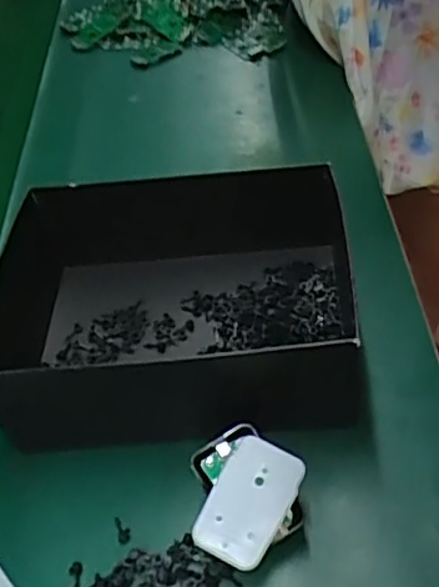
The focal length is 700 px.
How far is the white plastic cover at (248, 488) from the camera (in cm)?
40.1
